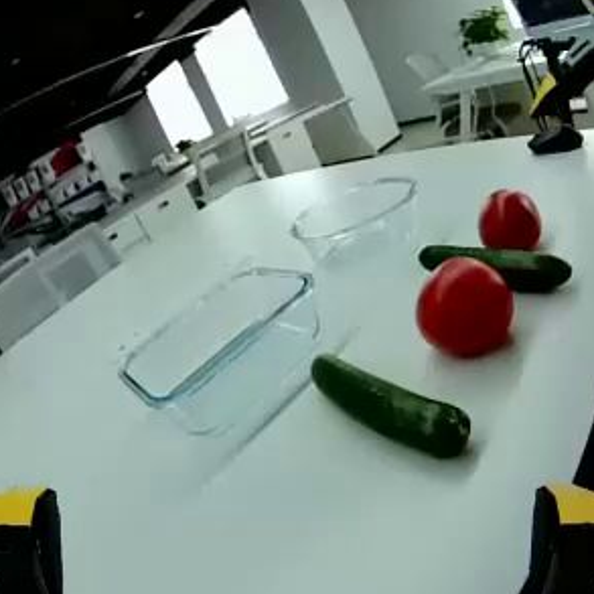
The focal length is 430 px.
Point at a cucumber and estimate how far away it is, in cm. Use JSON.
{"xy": [398, 414], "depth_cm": 25.0}
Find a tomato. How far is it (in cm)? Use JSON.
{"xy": [467, 299], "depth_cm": 27.9}
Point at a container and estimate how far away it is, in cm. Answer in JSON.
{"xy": [224, 363], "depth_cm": 33.3}
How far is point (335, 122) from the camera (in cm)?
397.5
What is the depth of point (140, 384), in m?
0.40
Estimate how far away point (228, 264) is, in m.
0.74
